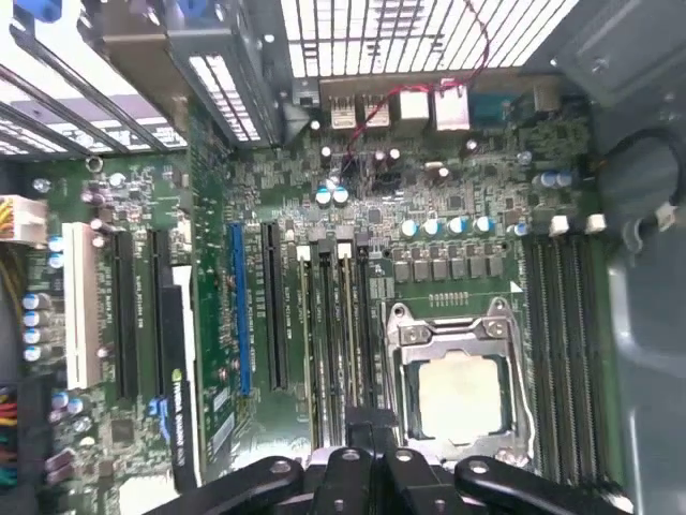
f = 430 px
<question>In terms of distance from the camera, by what margin does pixel (x=404, y=102) exceed pixel (x=209, y=436)?
A. 3.4 inches B. 6.5 inches C. 12.4 inches D. 1.8 inches</question>
<answer>D</answer>
<question>What depth would a depth sensor at the camera report for pixel (x=298, y=338)?
A. 6.2 inches B. 9.1 inches</question>
<answer>B</answer>
<question>What is the depth value of pixel (x=51, y=382)?
A. 20.5 inches B. 8.7 inches C. 31.3 inches D. 13.4 inches</question>
<answer>B</answer>
<question>How far into the scene is pixel (x=641, y=462), counting from the camera?
A. 16.3 inches B. 8.7 inches</question>
<answer>B</answer>
<question>Give an estimate of the distance between pixel (x=209, y=436) and pixel (x=153, y=376).
A. 3.2 inches B. 6.7 inches</question>
<answer>A</answer>
<question>how far away is pixel (x=298, y=338) from pixel (x=404, y=102)
A. 27.0 inches B. 9.1 inches C. 5.3 inches D. 15.7 inches</question>
<answer>C</answer>
